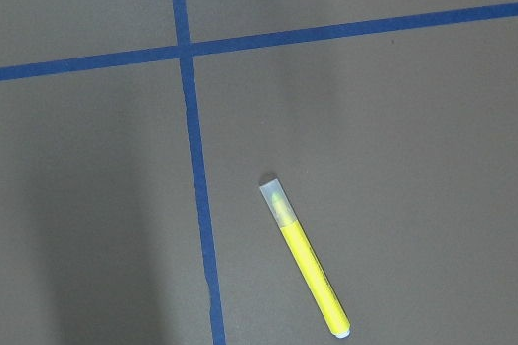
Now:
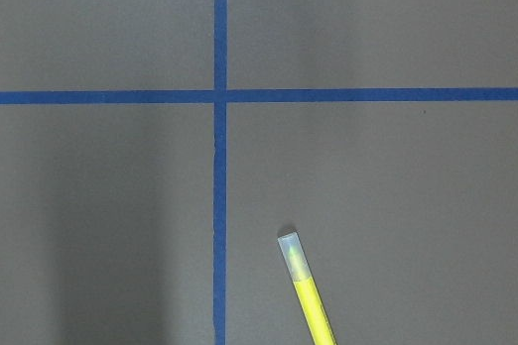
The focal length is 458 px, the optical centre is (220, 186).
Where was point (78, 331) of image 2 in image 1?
[74, 303]
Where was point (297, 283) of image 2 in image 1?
[283, 228]
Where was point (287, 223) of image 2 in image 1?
[267, 171]
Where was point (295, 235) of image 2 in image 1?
[276, 182]
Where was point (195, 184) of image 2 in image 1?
[171, 143]
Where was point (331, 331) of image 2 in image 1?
[324, 273]
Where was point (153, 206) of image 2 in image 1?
[131, 170]
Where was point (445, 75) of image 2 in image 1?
[410, 2]
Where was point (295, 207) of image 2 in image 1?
[273, 154]
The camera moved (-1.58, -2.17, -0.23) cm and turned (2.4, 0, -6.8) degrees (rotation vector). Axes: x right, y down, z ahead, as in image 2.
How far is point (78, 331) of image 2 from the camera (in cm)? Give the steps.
In image 1: (74, 303)
Lens distortion: small
Corrected for the turn = (74, 303) rotated by (-2.4, 0, 6.8) degrees = (58, 305)
Shift in y = 305 - 331 = -26 px
Pixels from centre = 305 - 186 = 119 px
Depth = (focal length * move down - pixels from centre * move ahead) / shift = (458 * (-2.17) - 119 * (-0.23)) / (-26) = (-993.86 - (-27.37)) / (-26) = -966.49 / (-26) = 37.2 cm
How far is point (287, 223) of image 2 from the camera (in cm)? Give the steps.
In image 1: (267, 171)
Lens distortion: small
Corrected for the turn = (267, 171) rotated by (-2.4, 0, 6.8) degrees = (267, 196)
Shift in y = 196 - 223 = -27 px
Pixels from centre = 196 - 186 = 10 px
Depth = (focal length * move down - pixels from centre * move ahead) / shift = (458 * (-2.17) - 10 * (-0.23)) / (-27) = (-993.86 - (-2.3)) / (-27) = -991.56 / (-27) = 36.7 cm
